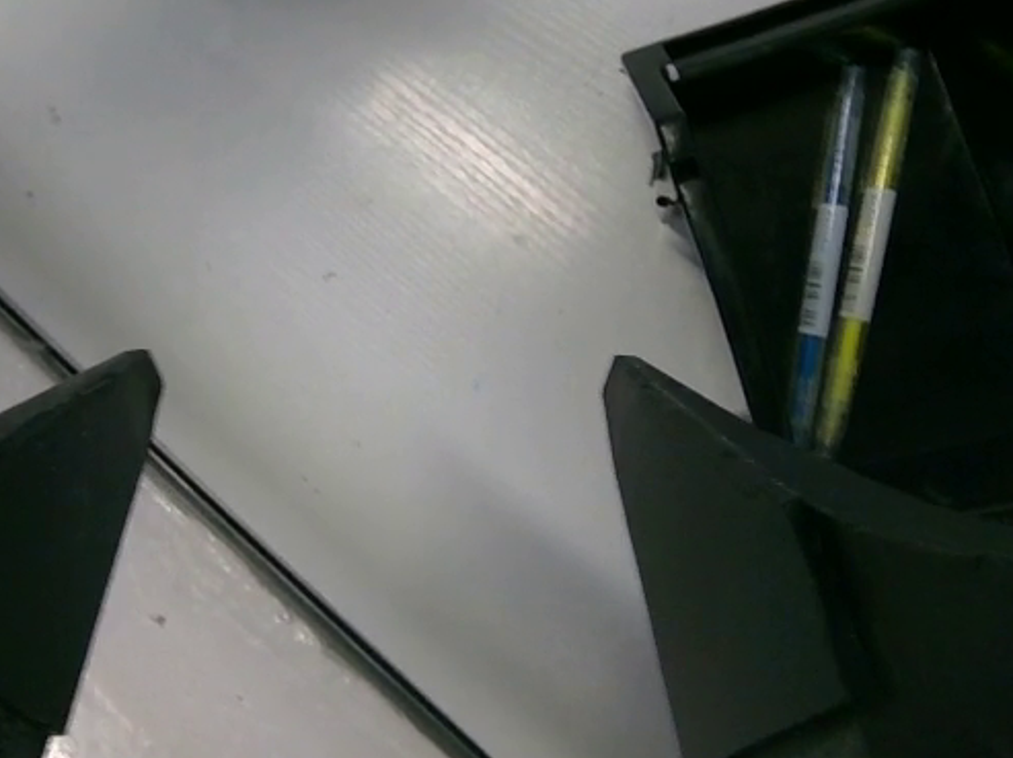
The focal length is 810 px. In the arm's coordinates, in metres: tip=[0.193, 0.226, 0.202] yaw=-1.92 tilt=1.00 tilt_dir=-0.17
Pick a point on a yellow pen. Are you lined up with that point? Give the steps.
Yellow pen: at (872, 229)
Where the gripper would land if lowered vertically: (520, 363)
Gap right in the image ≈ 0.129 m
Gap up in the image ≈ 0.048 m
Image right, in the arm's axes = (cos(yaw), sin(yaw)) = (cos(-1.92), sin(-1.92)) = (-0.342, -0.940)
Image up, in the arm's axes = (-sin(yaw), cos(yaw)) = (0.940, -0.342)
Move = gap right · image right + gap up · image up = 0.129 · (-0.342, -0.940) + 0.048 · (0.940, -0.342) = (0.001, -0.138) m
Goal = tip + move = (0.193, 0.226) + (0.001, -0.138) = (0.194, 0.088) m
Distance to move = √(0.001² + (-0.138)²) = 0.138 m
Lined up (within 0.02 m)? 0.138 ≥ 0.02, so no
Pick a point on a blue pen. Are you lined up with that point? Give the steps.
Blue pen: at (845, 126)
Where the gripper would land if lowered vertically: (520, 363)
Gap right in the image ≈ 0.124 m
Gap up in the image ≈ 0.088 m
Image right, in the arm's axes = (cos(yaw), sin(yaw)) = (cos(-1.92), sin(-1.92)) = (-0.342, -0.940)
Image up, in the arm's axes = (-sin(yaw), cos(yaw)) = (0.940, -0.342)
Move = gap right · image right + gap up · image up = 0.124 · (-0.342, -0.940) + 0.088 · (0.940, -0.342) = (0.040, -0.147) m
Goal = tip + move = (0.193, 0.226) + (0.040, -0.147) = (0.233, 0.079) m
Distance to move = √(0.040² + (-0.147)²) = 0.152 m
Lined up (within 0.02 m)? 0.152 ≥ 0.02, so no
